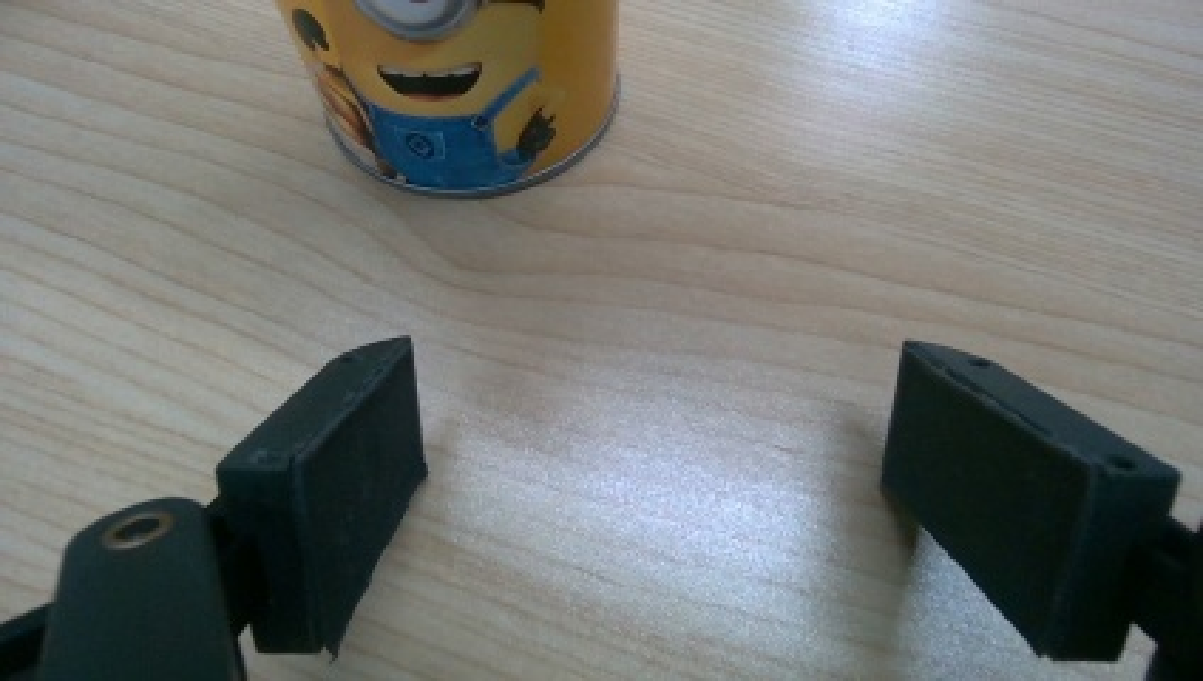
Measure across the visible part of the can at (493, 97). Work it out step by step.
Physical size ≈ 6.1 cm
Endpoints: (322, 97), (617, 97)
Size in the image = 617 − 322 = 295 px
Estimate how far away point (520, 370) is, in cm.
11.2
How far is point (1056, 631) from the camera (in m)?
0.062
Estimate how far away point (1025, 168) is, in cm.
13.6
